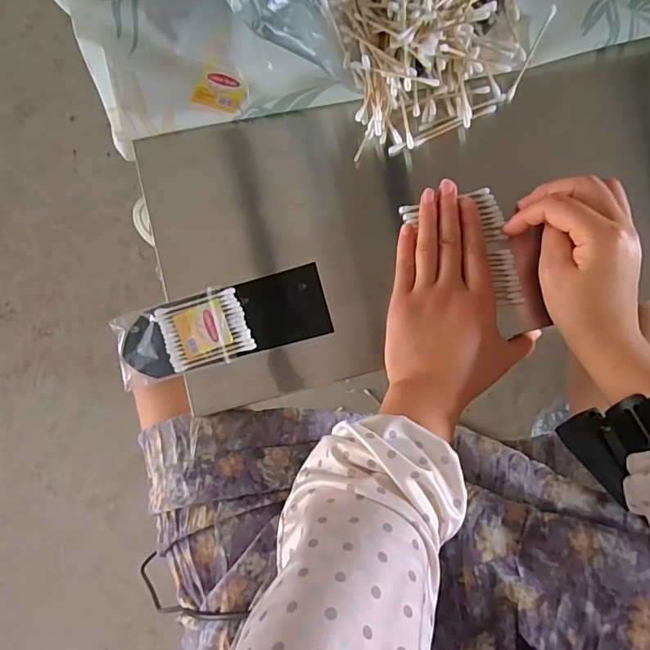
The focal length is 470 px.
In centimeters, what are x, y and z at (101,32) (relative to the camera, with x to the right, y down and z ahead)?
(-20.3, -26.6, 42.3)

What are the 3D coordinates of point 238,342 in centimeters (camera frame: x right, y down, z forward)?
(-7.2, 1.5, 38.9)

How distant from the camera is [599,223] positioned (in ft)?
0.989

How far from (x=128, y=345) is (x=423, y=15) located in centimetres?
35.3

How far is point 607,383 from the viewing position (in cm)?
30.8

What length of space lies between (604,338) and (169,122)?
15.21 inches

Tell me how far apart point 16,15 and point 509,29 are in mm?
1204

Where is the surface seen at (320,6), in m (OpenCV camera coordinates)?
(-0.003, -0.239, 0.350)

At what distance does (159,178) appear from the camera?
0.417 metres

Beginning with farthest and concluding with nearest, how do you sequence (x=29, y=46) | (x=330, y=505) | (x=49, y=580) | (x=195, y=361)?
(x=29, y=46), (x=49, y=580), (x=195, y=361), (x=330, y=505)

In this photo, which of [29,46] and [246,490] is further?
[29,46]

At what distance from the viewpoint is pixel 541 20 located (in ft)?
1.214

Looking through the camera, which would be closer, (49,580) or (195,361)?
(195,361)

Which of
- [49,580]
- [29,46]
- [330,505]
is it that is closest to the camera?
[330,505]

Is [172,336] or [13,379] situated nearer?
[172,336]

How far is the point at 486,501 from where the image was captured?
369mm

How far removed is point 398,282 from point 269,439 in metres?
0.183

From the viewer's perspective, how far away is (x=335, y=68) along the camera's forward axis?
0.364m

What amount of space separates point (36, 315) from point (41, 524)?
418 mm

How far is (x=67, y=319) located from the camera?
96.0 cm

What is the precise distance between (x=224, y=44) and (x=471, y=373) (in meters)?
0.339

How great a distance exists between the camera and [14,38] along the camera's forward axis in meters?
1.050

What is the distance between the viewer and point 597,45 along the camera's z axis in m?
0.366
